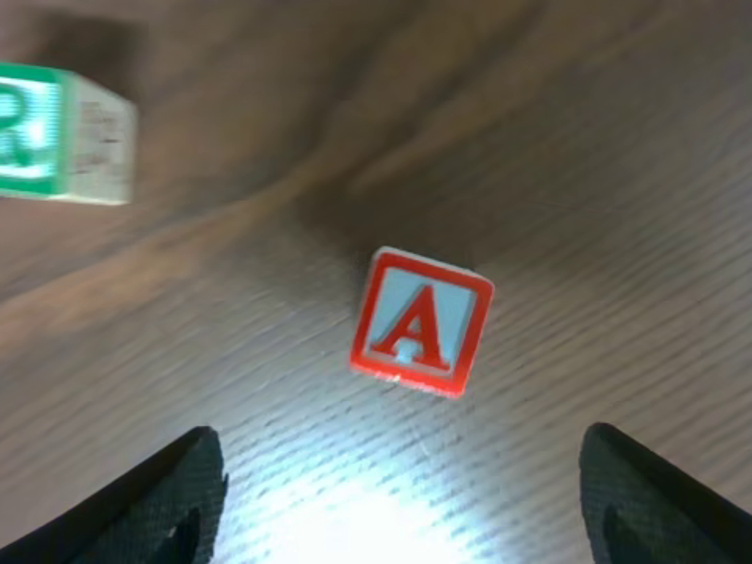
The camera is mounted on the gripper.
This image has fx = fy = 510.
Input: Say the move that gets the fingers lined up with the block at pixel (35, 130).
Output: 8.4 cm left, 5.4 cm up
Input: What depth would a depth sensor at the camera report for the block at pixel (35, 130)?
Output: ~11.8 cm
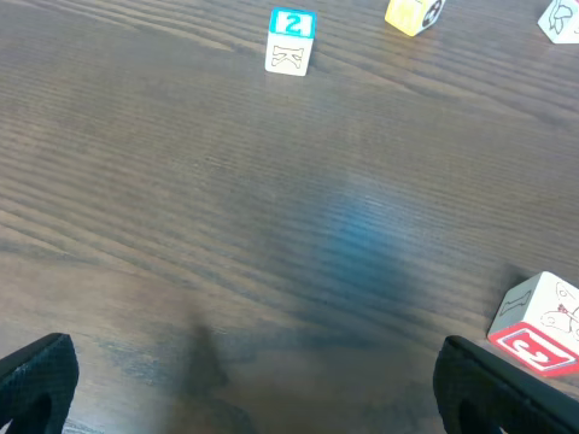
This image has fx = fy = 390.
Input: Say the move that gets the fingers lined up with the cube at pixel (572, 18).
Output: 24.7 cm right, 7.8 cm up
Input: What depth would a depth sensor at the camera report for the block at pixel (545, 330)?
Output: ~16.2 cm
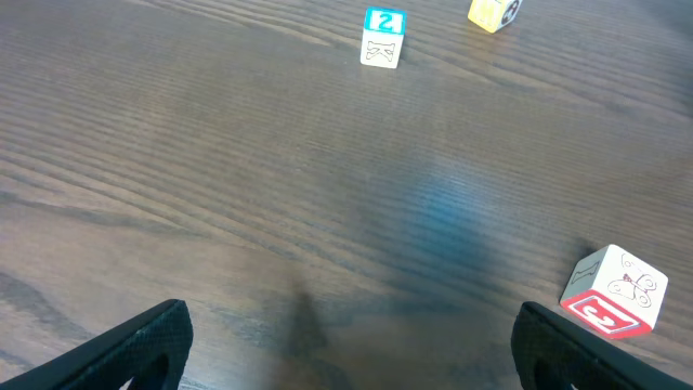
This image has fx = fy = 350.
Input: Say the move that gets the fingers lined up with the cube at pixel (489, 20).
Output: 12.2 cm right, 7.6 cm up
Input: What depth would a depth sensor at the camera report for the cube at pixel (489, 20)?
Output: ~30.3 cm
